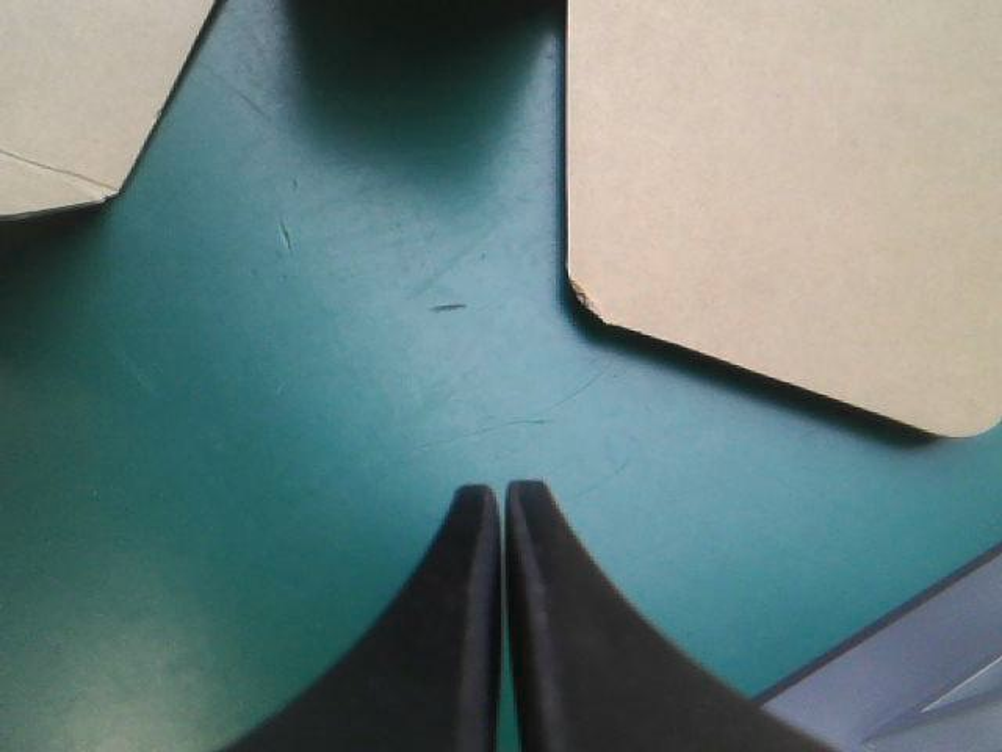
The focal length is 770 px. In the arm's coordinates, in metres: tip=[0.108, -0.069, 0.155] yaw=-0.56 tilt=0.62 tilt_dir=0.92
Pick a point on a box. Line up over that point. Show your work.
Box: at (783, 206)
Where the gripper would land: (483, 541)
Error right in the image ≈ 0.092 m
Error up in the image ≈ 0.094 m
Image right, in the arm's axes = (cos(yaw), sin(yaw)) = (cos(-0.56), sin(-0.56)) = (0.847, -0.531)
Image up, in the arm's axes = (-sin(yaw), cos(yaw)) = (0.531, 0.847)
Move = error right * image right + error up * image up = 0.092 * (0.847, -0.531) + 0.094 * (0.531, 0.847) = (0.128, 0.031) m
Goal = tip + move = (0.108, -0.069) + (0.128, 0.031) = (0.236, -0.038) m
Distance to move = sqrt(0.128^2 + 0.031^2) = 0.132 m
Already lined up (within 0.02 m)? 0.132 >= 0.02, so no
